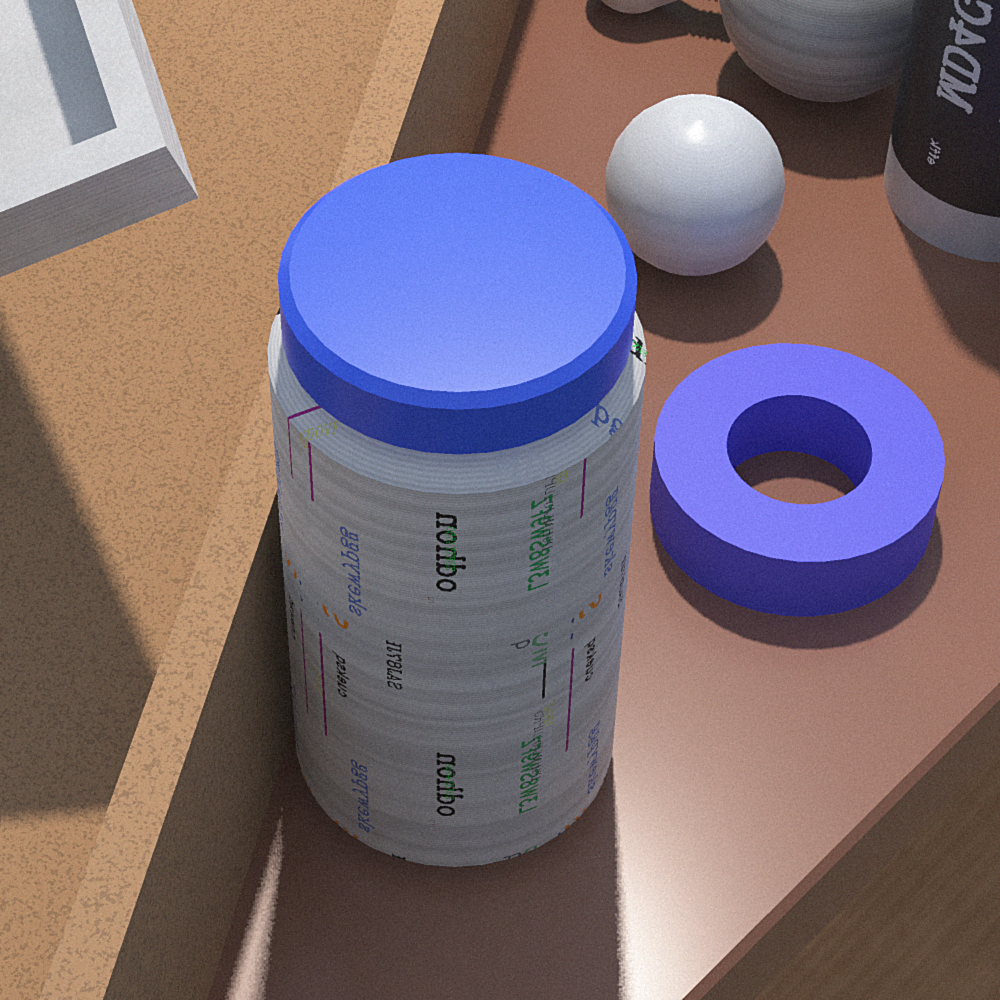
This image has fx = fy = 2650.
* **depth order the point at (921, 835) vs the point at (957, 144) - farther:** the point at (921, 835)
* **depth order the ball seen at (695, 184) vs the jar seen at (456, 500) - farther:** the ball
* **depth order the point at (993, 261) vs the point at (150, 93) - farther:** the point at (993, 261)
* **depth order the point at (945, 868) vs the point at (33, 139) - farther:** the point at (945, 868)
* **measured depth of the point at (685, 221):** 0.612m
